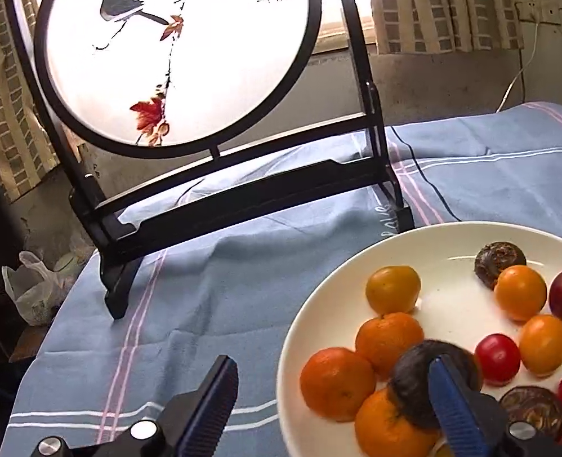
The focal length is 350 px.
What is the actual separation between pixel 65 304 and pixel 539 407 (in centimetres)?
52.5

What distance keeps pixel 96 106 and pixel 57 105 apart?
48 millimetres

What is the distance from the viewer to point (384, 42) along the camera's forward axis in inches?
30.62

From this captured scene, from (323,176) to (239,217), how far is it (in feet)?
0.344

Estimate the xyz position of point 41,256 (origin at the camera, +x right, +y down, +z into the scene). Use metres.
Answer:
(-1.037, 0.078, 1.230)

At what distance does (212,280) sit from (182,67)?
220mm

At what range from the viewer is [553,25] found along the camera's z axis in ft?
2.473

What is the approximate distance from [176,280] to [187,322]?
82 millimetres

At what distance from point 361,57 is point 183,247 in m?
0.304

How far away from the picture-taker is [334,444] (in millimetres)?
166

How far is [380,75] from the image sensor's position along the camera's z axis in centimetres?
95.2

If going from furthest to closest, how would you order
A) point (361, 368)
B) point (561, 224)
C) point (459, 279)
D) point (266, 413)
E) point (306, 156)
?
1. point (306, 156)
2. point (561, 224)
3. point (459, 279)
4. point (266, 413)
5. point (361, 368)

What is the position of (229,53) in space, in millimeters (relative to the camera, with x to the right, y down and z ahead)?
(-56, -175, 314)

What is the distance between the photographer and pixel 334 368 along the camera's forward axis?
0.569 feet

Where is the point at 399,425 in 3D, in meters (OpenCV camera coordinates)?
(0.054, 0.092, 0.137)

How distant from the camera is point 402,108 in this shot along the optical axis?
1000mm

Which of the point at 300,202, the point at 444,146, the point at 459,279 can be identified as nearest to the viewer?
the point at 459,279

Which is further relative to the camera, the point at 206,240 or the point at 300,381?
the point at 206,240

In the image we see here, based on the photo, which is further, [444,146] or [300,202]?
[444,146]

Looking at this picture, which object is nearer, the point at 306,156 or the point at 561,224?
the point at 561,224

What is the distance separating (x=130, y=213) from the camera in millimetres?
585

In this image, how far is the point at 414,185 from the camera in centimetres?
40.6

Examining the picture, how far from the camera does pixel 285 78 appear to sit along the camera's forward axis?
0.331 meters
